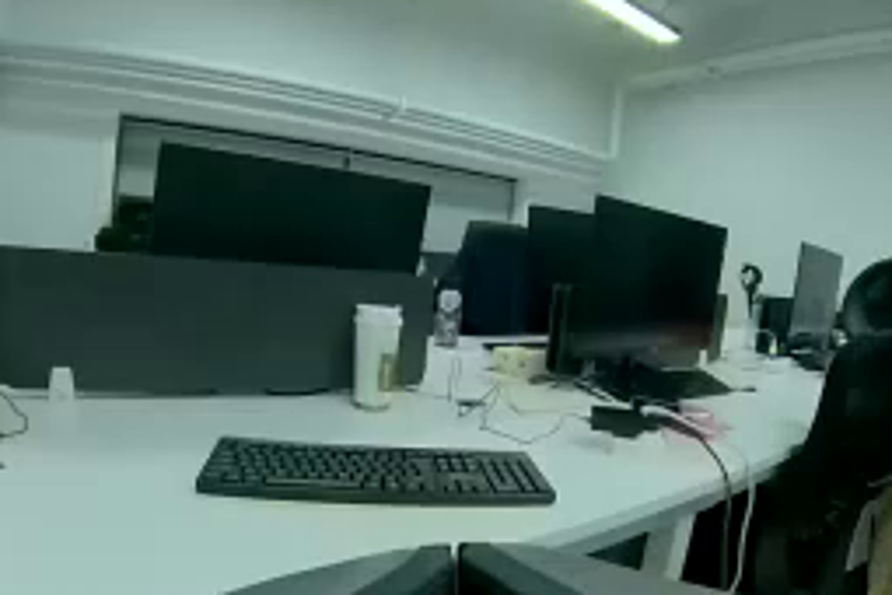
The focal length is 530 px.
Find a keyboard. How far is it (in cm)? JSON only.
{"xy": [372, 470], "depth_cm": 67.1}
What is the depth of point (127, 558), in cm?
42.7
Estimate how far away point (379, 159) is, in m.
4.34
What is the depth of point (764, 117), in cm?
393.7
